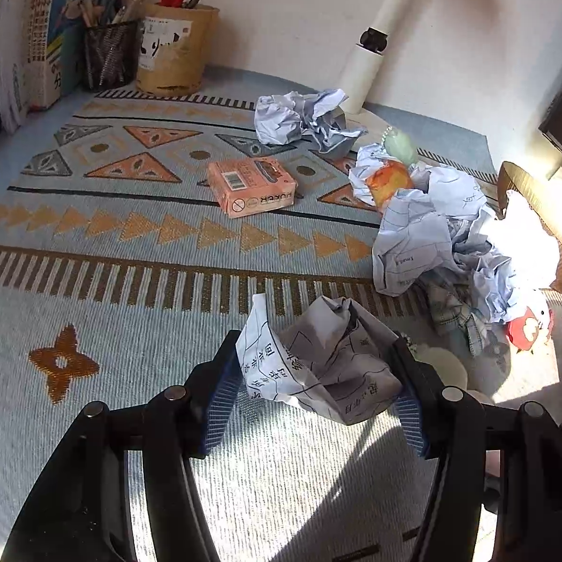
> Suppose the picture is drawn on a screen starting at its bottom row. Which shows up first, the leaning tube or the snack packet seen at (389, 182)?
the snack packet
> Suppose a pointer is wrongly resting on the snack packet seen at (389, 182) instead of the crumpled paper ball. To fix it, should it slide right or left in the picture?
left
> If a point cloud filter discards everything nearer than a cutoff distance, which of the paper wad or the leaning tube could survive while the other is cut?
the leaning tube
